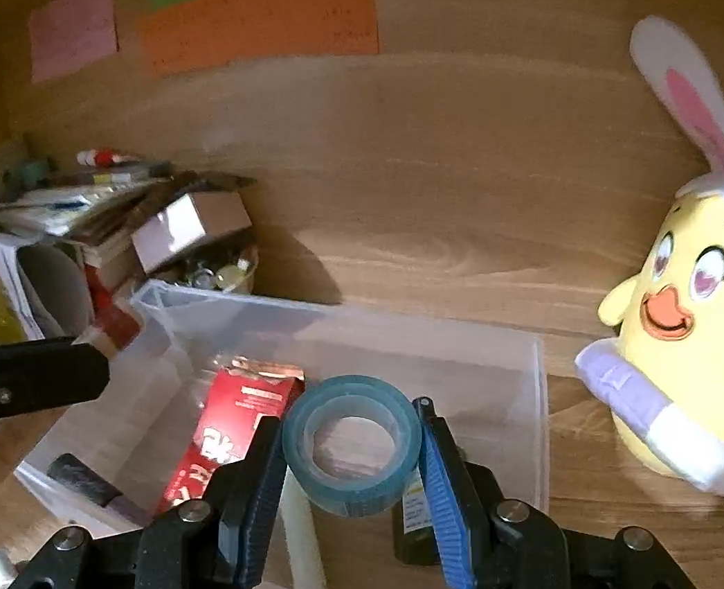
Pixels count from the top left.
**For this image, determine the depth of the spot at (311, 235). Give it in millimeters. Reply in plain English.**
The depth of the spot at (311, 235) is 354 mm.

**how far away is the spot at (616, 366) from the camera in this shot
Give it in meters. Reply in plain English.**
In camera coordinates, the spot at (616, 366) has a depth of 0.195 m.

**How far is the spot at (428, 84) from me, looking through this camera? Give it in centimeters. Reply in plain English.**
Relative to the camera, the spot at (428, 84) sits at a depth of 26.4 cm.

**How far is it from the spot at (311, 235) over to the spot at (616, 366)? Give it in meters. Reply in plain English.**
Taking depth into account, the spot at (311, 235) and the spot at (616, 366) are 0.252 m apart.

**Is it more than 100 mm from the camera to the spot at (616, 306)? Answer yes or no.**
Yes.

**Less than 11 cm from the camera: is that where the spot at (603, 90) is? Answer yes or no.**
No.

